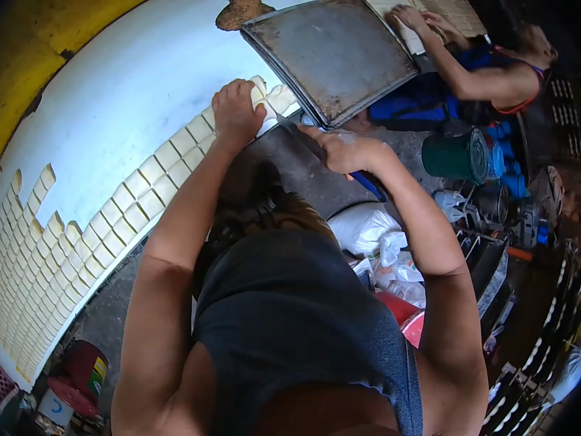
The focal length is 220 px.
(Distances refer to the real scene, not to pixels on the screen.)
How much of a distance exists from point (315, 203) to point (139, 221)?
113.3 cm

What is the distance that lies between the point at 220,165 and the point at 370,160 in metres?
0.240

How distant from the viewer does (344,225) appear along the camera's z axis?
1350mm

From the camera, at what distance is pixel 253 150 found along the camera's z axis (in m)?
1.220

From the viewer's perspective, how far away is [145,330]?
17.4 cm

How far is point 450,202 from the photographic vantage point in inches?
57.80

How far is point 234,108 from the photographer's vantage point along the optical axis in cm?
37.3

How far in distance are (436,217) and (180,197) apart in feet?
1.266

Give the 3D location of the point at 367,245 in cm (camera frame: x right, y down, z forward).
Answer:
(44.8, 15.9, 123.2)

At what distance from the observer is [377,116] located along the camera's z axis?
82.6cm

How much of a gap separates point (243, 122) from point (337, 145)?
0.181m

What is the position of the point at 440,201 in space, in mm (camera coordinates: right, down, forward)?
(1255, -143, 1562)

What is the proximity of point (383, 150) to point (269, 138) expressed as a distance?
3.329 feet

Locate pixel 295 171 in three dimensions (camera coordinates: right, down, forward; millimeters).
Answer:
(29, -279, 1313)

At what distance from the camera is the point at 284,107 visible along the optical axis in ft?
1.494

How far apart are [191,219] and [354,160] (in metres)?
0.258

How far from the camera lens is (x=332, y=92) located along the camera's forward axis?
1.460ft

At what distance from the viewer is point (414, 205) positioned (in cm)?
28.7
